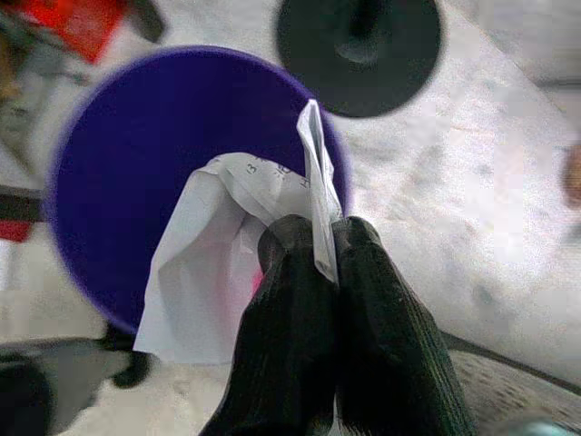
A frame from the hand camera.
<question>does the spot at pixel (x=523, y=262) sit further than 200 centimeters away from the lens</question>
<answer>No</answer>
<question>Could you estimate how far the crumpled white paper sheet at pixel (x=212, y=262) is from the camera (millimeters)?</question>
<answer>It's 125 millimeters away.</answer>
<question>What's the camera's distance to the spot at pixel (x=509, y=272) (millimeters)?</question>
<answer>The depth is 653 millimeters.</answer>
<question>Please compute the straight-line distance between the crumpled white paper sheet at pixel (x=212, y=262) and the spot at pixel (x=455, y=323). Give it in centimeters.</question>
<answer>About 63.7 centimeters, straight-line.</answer>
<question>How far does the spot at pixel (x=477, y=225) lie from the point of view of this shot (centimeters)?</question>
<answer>It's roughly 64.8 centimeters from the lens.</answer>
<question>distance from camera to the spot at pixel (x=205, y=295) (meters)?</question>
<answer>About 0.123 meters from the camera.</answer>
